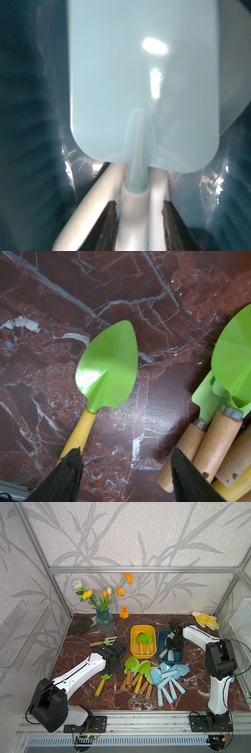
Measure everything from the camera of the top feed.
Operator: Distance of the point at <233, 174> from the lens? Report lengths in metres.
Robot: 0.094
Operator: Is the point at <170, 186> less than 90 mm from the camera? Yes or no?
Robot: No
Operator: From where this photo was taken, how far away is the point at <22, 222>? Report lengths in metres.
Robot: 0.109
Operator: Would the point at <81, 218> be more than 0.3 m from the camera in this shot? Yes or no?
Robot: No
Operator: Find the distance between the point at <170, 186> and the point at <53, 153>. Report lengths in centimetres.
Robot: 10.4
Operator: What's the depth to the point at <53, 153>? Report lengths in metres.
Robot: 0.126
